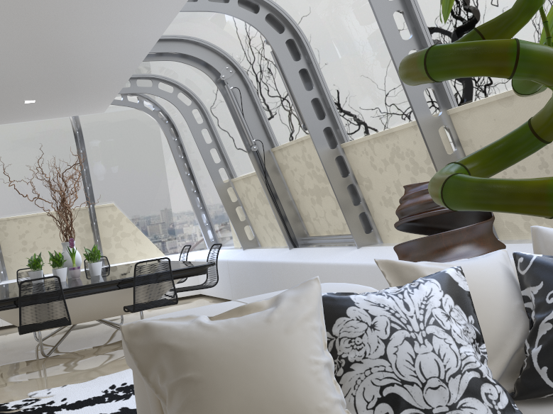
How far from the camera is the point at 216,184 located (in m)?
8.75

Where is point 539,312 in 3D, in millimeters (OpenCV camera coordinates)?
(835, 335, 2007)

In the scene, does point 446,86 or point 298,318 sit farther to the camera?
point 446,86

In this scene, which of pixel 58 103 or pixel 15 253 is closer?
pixel 58 103

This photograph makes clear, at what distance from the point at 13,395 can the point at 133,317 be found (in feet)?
12.2

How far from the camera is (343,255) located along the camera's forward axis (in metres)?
6.07

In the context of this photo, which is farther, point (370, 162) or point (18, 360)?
point (18, 360)

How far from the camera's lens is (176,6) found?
16.3 feet

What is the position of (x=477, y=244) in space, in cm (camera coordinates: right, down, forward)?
(112, 21, 353)

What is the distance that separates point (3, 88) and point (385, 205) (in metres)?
4.17

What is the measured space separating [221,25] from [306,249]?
2.58 meters

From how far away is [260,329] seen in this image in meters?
1.70

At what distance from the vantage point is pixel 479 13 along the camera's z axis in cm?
408

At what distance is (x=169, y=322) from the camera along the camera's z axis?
180cm

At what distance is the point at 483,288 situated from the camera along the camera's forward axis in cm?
211

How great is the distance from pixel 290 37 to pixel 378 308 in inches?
176

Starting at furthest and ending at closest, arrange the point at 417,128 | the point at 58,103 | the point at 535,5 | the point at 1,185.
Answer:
1. the point at 1,185
2. the point at 58,103
3. the point at 417,128
4. the point at 535,5

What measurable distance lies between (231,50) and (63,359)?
12.3 feet

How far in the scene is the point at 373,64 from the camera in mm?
5210

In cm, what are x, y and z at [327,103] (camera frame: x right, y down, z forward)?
(48, -98, 598)

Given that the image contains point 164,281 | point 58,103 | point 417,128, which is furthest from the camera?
point 58,103

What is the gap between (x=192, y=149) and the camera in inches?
388

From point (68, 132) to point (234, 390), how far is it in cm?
892
